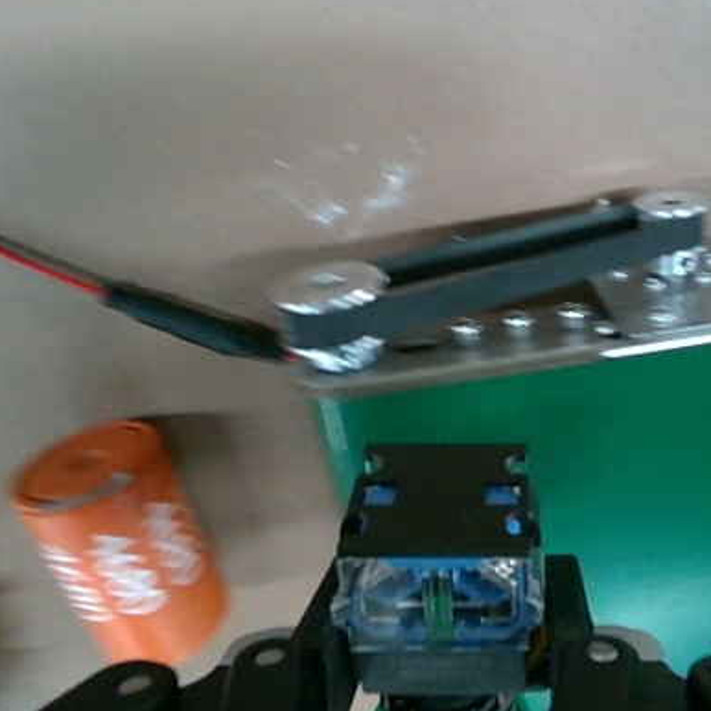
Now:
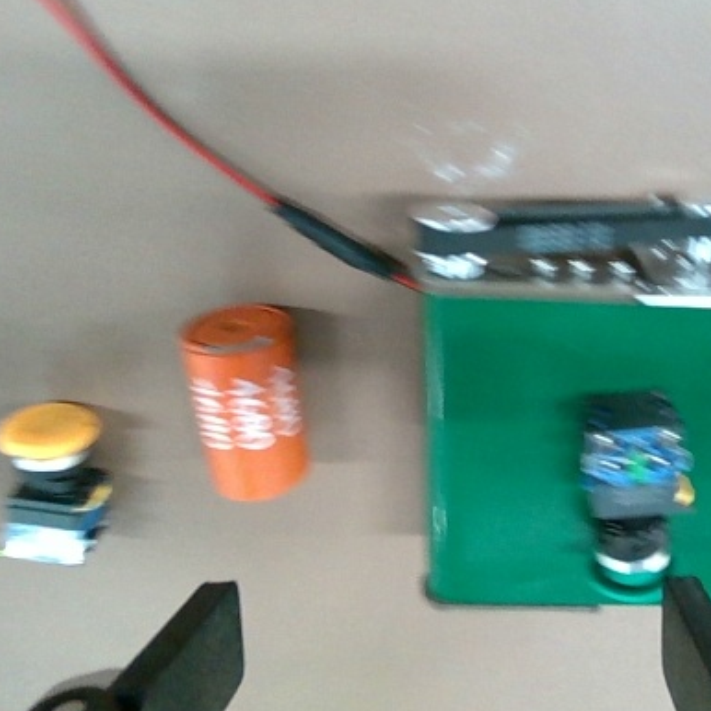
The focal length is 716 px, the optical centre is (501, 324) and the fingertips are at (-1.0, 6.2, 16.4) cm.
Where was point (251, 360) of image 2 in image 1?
[110, 507]
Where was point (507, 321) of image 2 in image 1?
[424, 417]
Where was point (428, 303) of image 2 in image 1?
[316, 409]
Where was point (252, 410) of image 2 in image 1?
[128, 568]
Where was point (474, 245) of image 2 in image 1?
[363, 323]
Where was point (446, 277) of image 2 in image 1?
[334, 371]
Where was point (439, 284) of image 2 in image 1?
[325, 384]
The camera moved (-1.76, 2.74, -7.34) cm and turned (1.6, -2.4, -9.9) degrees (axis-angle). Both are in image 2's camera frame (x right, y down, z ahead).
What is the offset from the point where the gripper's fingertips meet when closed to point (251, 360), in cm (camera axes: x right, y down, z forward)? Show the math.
In image 1: (110, 507)
Lens distortion: small
With the camera's turn undone = (110, 507) rotated by (-1.6, 2.4, 9.9) degrees = (119, 457)
Parallax in x = 119 − 251 = -132 px
Pixels from centre = 119 − 501 = -382 px
Depth = (focal length × move right − pixels from centre × move ahead) / parallax = (716 × (-1.76) − (-382) × (-7.34)) / (-132) = (-1260.16 − 2803.88) / (-132) = -4064.04 / (-132) = 30.8 cm
Right of the camera = (x − centre x) × depth / focal length = (251 − 501) × 30.8 / 716 = -10.8 cm
Down from the camera = (y − centre y) × depth / focal length = (360 − 324) × 30.8 / 716 = 1.5 cm
From the fingertips = (right, down, depth) − fingertips = (-10.8, 1.5, 30.8) − (-1.0, 6.2, 16.4) = (-9.8, -4.7, 14.4) cm
Between the fingers? no
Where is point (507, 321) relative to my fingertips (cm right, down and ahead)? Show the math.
In image 1: (424, 417)
Lens distortion: small
With the camera's turn undone = (424, 417) rotated by (-1.6, 2.4, 9.9) degrees = (437, 425)
Parallax in y = 425 − 321 = 104 px
Pixels from centre = 425 − 324 = 101 px
Depth = (focal length × move down − pixels from centre × move ahead) / parallax = (716 × 2.74 − 101 × (-7.34)) / 104 = (1961.84 − (-741.34)) / 104 = 2703.18 / 104 = 26.0 cm
Right of the camera = (x − centre x) × depth / focal length = (507 − 501) × 26.0 / 716 = 0.2 cm
Down from the camera = (y − centre y) × depth / focal length = (321 − 324) × 26.0 / 716 = -0.1 cm
From the fingertips = (right, down, depth) − fingertips = (0.2, -0.1, 26.0) − (-1.0, 6.2, 16.4) = (1.2, -6.3, 9.6) cm
Between the fingers? no
